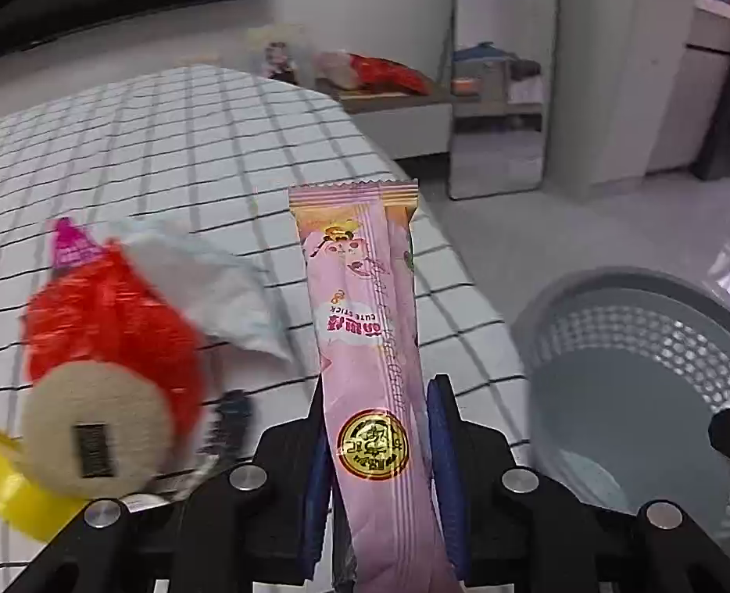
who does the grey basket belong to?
can't tell from the photo
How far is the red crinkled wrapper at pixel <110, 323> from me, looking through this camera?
As far as I can tell, the red crinkled wrapper at pixel <110, 323> is 0.203m from the camera.
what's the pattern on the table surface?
dark grid lines on white
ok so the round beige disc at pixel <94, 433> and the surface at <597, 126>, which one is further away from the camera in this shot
Given the round beige disc at pixel <94, 433> and the surface at <597, 126>, the farther one from the lens is the surface at <597, 126>.
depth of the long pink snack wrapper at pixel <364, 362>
The photo places the long pink snack wrapper at pixel <364, 362> at a depth of 0.097m.
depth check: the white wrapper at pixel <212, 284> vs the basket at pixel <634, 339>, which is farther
Of the white wrapper at pixel <212, 284> and the basket at pixel <634, 339>, the more distant from the viewpoint is the basket.
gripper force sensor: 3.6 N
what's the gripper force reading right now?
3.6 N
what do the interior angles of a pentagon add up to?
They add up to 540 degrees.
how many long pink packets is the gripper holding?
just one
